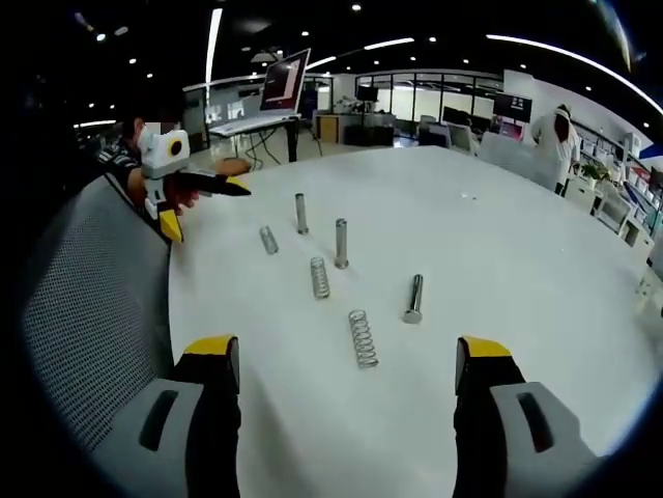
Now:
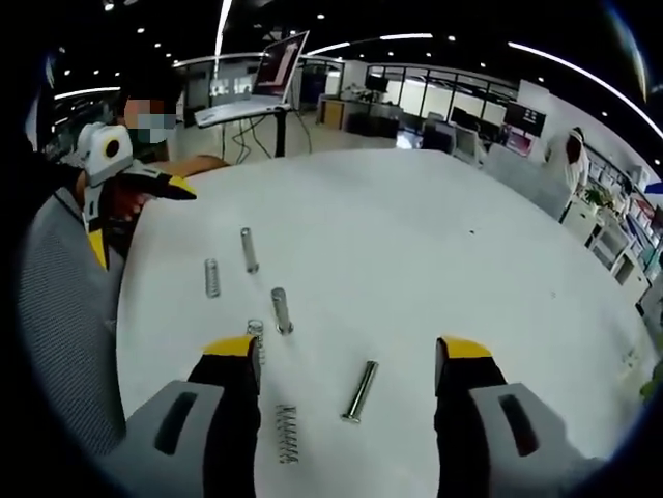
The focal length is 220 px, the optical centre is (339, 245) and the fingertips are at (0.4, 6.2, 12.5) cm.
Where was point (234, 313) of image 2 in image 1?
[291, 264]
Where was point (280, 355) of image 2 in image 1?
[339, 285]
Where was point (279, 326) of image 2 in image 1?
[335, 263]
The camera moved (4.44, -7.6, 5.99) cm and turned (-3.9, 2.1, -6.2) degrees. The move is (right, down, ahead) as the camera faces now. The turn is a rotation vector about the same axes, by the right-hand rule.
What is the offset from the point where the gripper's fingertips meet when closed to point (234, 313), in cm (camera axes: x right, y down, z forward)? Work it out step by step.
Match in image 1: (291, 264)
Lens distortion: too large to triangulate
Depth ≈ 20.4 cm
Right of the camera ≈ -11.0 cm
Down from the camera ≈ 7.1 cm
Offset = (right, down, depth) - fingertips = (-11.0, 7.1, 20.4) - (0.4, 6.2, 12.5) = (-11.4, 0.9, 7.9) cm
Would closing now pinch that exact spot? no
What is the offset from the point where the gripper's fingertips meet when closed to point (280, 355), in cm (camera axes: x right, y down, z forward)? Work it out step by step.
Match in image 1: (339, 285)
Lens distortion: too large to triangulate
Depth ≈ 17.7 cm
Right of the camera ≈ -5.4 cm
Down from the camera ≈ 9.9 cm
Offset = (right, down, depth) - fingertips = (-5.4, 9.9, 17.7) - (0.4, 6.2, 12.5) = (-5.8, 3.7, 5.2) cm
Would closing now pinch that exact spot? no
